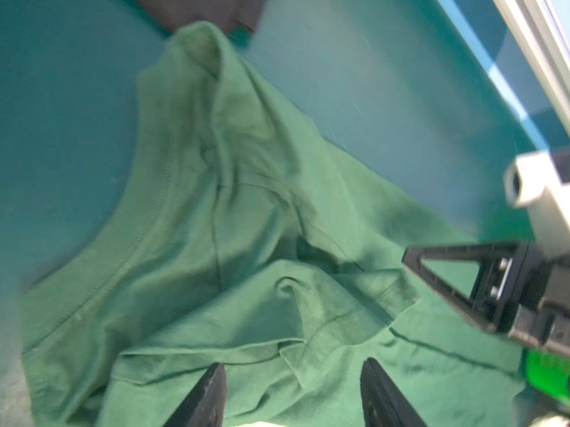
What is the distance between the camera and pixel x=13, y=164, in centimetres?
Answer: 14.8 cm
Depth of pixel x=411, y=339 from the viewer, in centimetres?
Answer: 28.6 cm
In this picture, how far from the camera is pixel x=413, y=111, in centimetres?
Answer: 30.2 cm
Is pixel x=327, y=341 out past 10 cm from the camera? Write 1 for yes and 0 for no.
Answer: 1
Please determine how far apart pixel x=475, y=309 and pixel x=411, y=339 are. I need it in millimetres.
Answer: 150 mm
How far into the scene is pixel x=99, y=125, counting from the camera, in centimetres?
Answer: 16.6 cm
